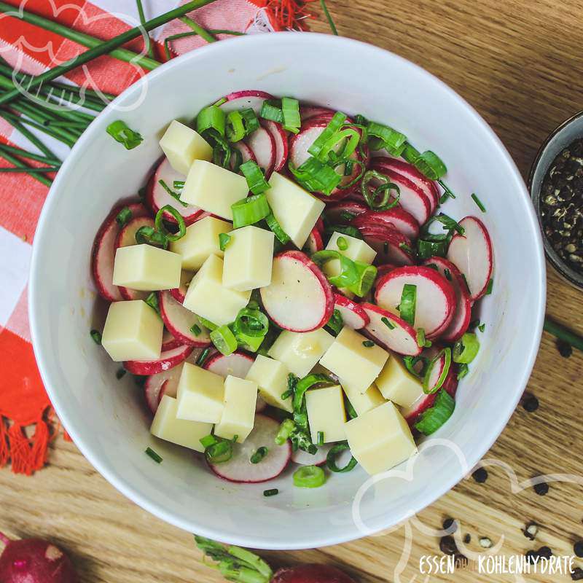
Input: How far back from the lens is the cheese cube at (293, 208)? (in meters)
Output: 0.38
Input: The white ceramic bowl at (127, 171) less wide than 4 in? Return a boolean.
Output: false
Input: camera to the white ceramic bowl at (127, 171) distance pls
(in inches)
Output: 15
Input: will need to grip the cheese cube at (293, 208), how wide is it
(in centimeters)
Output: 2
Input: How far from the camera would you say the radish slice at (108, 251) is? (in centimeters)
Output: 40
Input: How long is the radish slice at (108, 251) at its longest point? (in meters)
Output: 0.04
